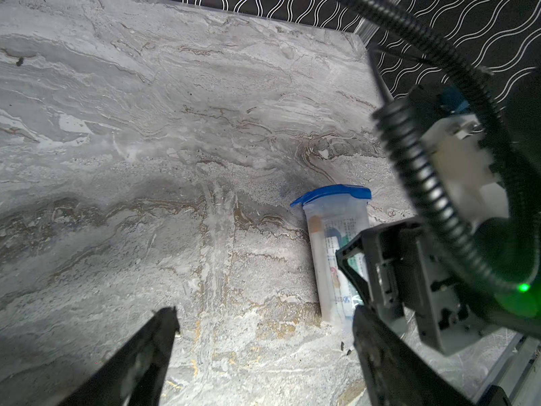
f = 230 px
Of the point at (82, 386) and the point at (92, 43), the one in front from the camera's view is the point at (82, 386).
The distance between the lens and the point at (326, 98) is four hundred sixty millimetres.
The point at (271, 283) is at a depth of two hundred eighty-six millimetres.
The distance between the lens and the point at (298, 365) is two hundred sixty-nine millimetres.
